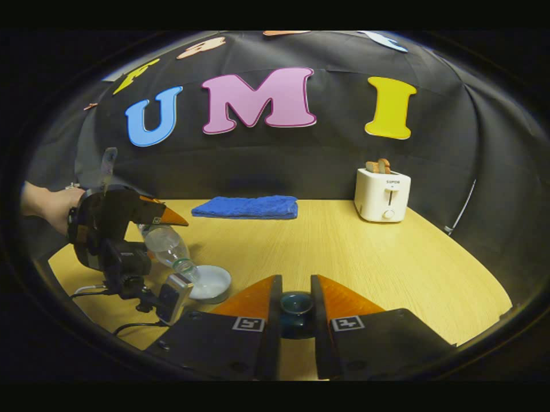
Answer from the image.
Operator: How far away from the viewer does the teacup lid at (297, 312) sit? A rough figure will do.
Robot: Approx. 90 mm
Operator: Tell me how far into the scene the surface at (369, 208) sits, measured from the camera. A rough figure will do.
Robot: Approx. 403 mm
Operator: I'd like to know the distance between the teacup lid at (297, 312) and the surface at (264, 331). A rough figure will do.
Robot: Approx. 40 mm
Operator: depth of the surface at (413, 191)
A rough figure will do.
Robot: Approx. 499 mm
Operator: How far does the camera sit from the surface at (170, 122)? A rough figure will do.
Robot: Approx. 488 mm
Operator: How far back from the surface at (264, 331) is the surface at (423, 233) along the optical axis? A rough figure will do.
Robot: Approx. 264 mm
